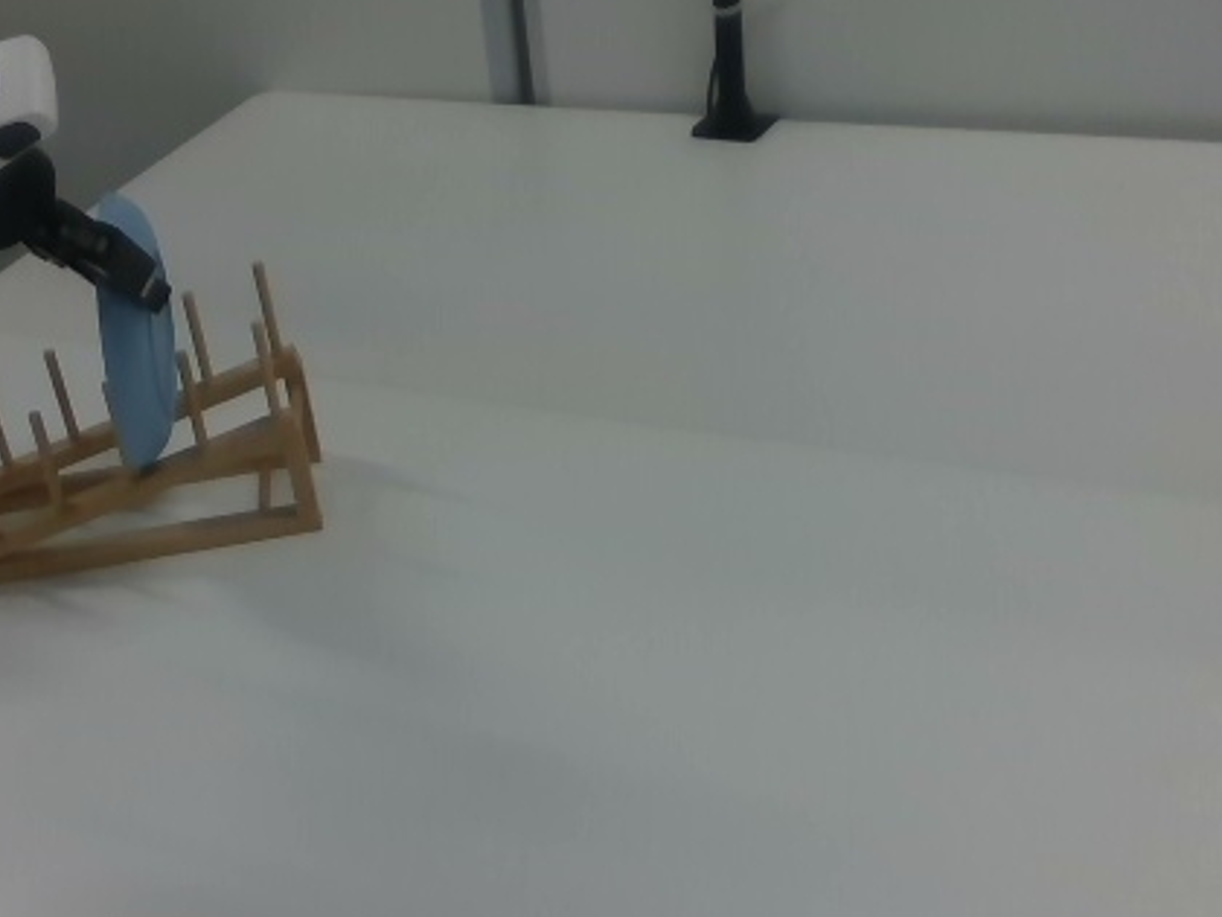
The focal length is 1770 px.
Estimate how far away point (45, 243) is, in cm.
113.2
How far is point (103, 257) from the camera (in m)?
1.109
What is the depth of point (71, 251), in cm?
113.6
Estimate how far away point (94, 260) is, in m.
1.107
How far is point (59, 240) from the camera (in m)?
1.114
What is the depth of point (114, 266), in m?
1.122
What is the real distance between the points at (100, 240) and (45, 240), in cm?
5.1
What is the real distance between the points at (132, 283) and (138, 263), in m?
0.015
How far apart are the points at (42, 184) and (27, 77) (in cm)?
8.3
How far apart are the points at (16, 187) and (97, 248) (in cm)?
6.2
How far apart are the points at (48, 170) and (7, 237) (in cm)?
4.9
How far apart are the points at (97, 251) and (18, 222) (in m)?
0.050
